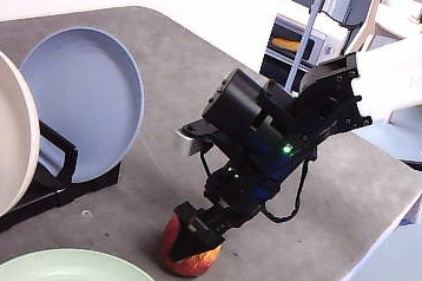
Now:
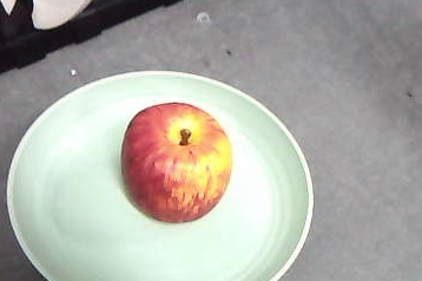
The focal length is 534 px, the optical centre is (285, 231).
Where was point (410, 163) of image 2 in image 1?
out of view
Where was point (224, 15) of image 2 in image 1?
[101, 211]
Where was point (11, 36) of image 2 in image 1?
out of view
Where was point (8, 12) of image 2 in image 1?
out of view
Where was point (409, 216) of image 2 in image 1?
out of view
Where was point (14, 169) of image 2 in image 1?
out of view
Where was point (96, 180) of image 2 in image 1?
out of view
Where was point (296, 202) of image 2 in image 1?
out of view
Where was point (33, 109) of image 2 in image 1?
out of view
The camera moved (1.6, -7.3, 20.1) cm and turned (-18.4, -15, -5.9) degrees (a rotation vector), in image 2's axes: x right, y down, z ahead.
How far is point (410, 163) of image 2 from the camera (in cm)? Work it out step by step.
In image 1: out of view, so can't triangulate
Estimated depth ≈ 44.5 cm
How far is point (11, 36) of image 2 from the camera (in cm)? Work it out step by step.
In image 1: out of view, so can't triangulate
Estimated depth ≈ 39.6 cm
